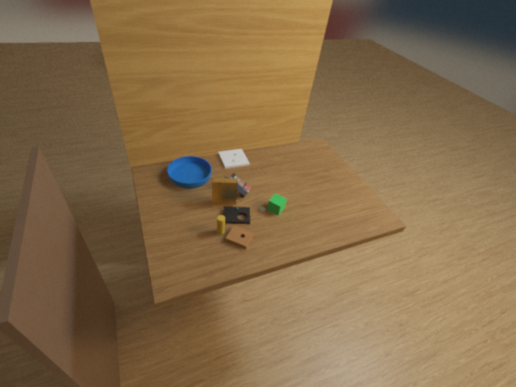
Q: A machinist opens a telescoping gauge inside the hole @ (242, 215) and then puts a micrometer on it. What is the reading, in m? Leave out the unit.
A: 0.03
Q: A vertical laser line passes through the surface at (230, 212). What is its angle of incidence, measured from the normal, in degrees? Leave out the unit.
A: 0
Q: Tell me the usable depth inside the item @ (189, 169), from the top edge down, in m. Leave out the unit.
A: 0.03
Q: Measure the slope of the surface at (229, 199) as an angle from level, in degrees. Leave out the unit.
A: 90
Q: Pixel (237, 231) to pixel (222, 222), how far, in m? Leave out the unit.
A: 0.06
